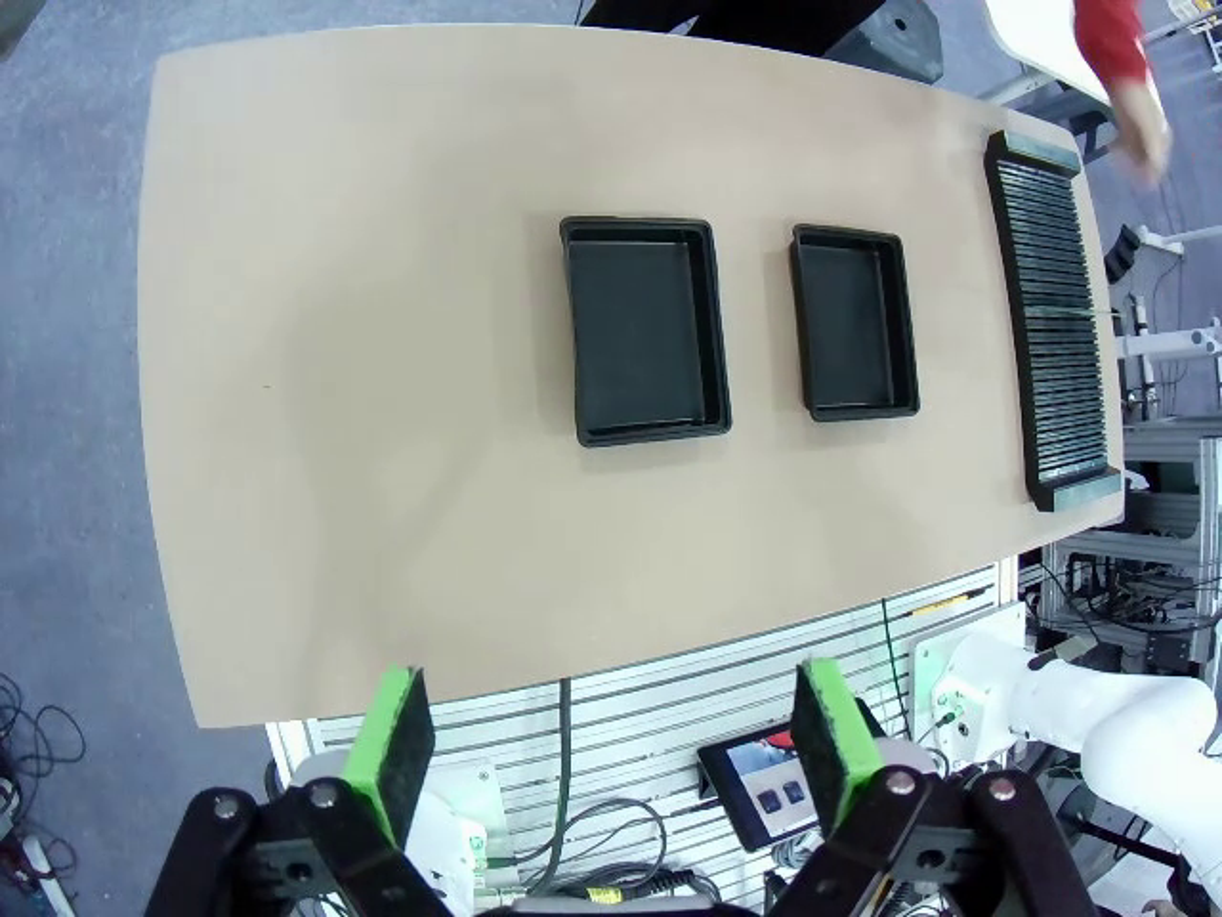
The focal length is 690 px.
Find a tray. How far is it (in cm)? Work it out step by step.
Position in the image: (642, 276)
Endpoints: (574, 333), (719, 321)
Apparent size = sqrt((719 - 574)**2 + (333 - 321)**2) = 145 px
Real size ~ 12.7 cm
Distance = focal length * real size / apparent size = 690 * 12.7 / 145 = 60.4 cm
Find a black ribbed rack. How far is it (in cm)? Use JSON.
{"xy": [1033, 172], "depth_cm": 73.3}
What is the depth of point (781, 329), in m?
0.638
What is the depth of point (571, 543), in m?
0.580
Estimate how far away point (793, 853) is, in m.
0.820
